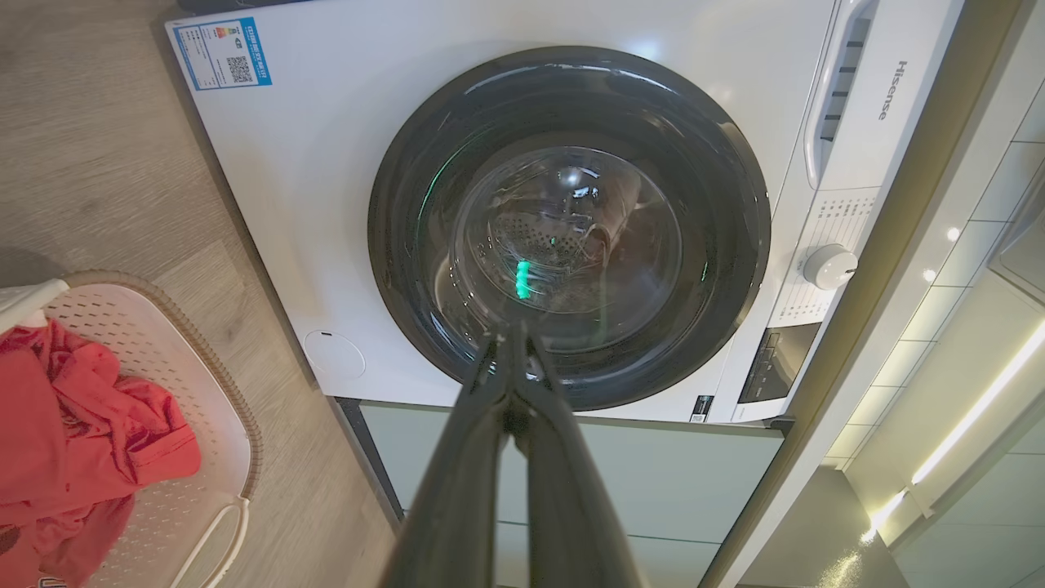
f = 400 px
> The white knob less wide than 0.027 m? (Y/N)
N
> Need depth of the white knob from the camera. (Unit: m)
Roughly 0.460 m
